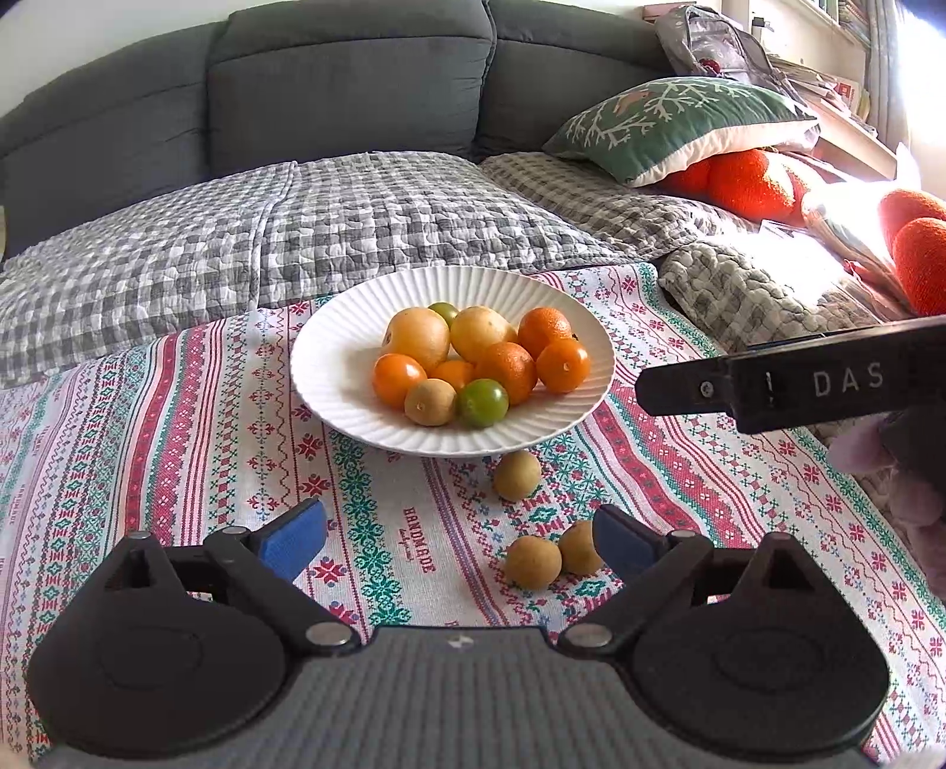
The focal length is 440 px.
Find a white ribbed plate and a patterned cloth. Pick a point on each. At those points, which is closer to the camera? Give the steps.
White ribbed plate: pixel (331, 367), depth ≈ 28.0 cm
Patterned cloth: pixel (177, 449), depth ≈ 25.0 cm
Depths: 25.0 < 28.0
Closer: patterned cloth
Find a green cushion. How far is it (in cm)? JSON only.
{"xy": [680, 124], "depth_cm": 44.0}
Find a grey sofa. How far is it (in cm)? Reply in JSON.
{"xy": [355, 83], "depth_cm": 66.3}
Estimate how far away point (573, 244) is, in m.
0.417
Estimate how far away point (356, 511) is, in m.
0.232
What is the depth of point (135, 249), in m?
0.379
